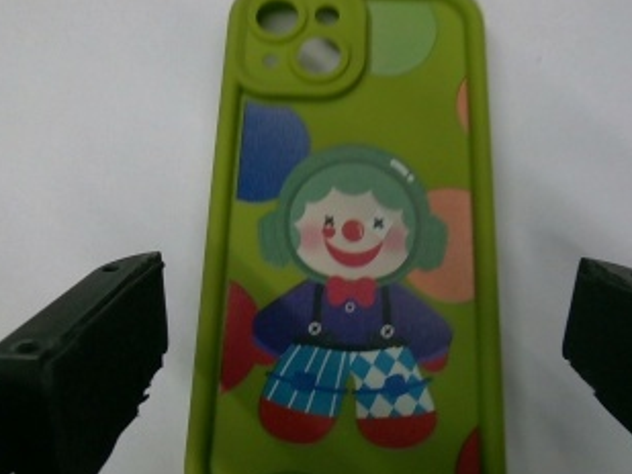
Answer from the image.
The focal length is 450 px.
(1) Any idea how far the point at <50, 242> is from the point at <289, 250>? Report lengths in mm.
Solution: 72 mm
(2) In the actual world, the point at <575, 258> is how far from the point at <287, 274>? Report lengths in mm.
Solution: 79 mm
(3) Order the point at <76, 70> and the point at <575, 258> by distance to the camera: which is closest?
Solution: The point at <575, 258>
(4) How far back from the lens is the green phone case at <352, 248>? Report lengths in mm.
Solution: 114 mm
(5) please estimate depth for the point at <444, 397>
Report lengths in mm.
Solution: 105 mm
